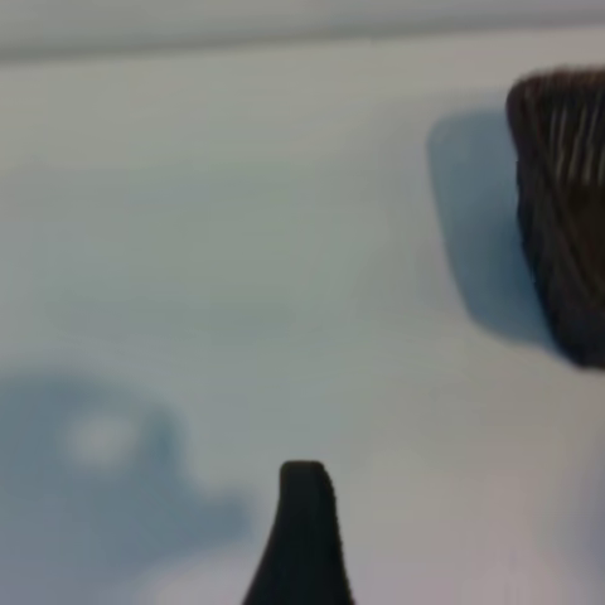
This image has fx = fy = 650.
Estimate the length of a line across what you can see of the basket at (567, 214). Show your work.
Physical span ≈ 17.7 cm
Edge pixels: (558, 69), (558, 343)
Span in pixels = 343 − 69 = 274 px
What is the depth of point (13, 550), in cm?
34.2
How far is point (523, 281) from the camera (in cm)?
42.6
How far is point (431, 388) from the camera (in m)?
0.388
